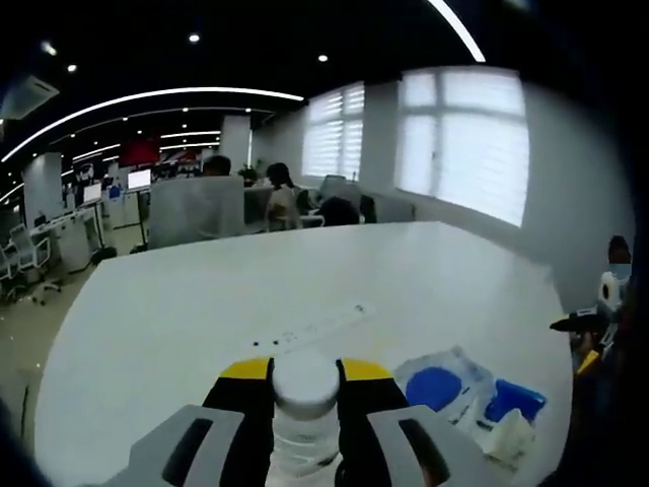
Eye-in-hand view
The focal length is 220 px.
- How much greater is the camera distance to the point at (278,304) than to the point at (213,317)? Answer in centimetres. Digits only.
= 6
- distance camera the point at (435,139)
Answer in centimetres. Digits only.
= 182
- Which is nearest the camera out of the point at (463,122) and the point at (384,87)?
= point at (463,122)
- Looking at this photo, what's the depth of the point at (227,194)? Answer in centimetres. Digits only.
= 86
